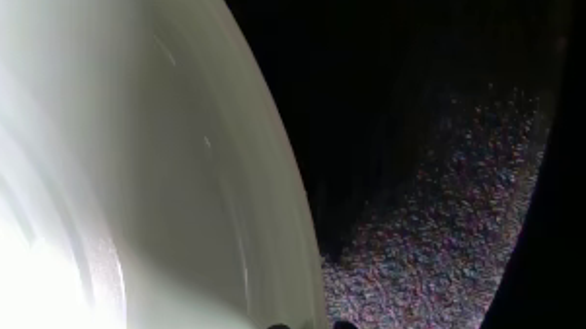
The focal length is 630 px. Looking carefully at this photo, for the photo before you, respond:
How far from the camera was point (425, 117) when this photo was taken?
0.109 metres

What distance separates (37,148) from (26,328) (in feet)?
0.104

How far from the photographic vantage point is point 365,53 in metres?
0.107

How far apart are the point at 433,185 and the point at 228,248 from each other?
3.8 cm

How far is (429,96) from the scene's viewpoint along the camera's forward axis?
0.356ft

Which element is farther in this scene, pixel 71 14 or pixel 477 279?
pixel 477 279

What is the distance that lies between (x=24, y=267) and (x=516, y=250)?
0.085 metres

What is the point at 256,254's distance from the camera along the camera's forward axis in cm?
10.2

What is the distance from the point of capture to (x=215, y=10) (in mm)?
99

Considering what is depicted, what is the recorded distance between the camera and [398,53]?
107 mm

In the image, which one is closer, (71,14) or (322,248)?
(71,14)

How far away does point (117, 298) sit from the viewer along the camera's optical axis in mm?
106

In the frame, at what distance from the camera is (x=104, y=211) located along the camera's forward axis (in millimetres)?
102

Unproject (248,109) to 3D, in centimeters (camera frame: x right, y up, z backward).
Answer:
(-0.7, 0.9, -9.9)

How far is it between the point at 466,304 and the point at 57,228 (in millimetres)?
73

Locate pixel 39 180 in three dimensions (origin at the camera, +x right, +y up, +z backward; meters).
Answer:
(-0.041, -0.002, -0.102)

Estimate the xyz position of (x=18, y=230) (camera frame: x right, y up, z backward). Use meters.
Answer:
(-0.045, -0.011, -0.105)

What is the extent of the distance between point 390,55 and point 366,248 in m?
0.035

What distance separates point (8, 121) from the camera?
0.327ft
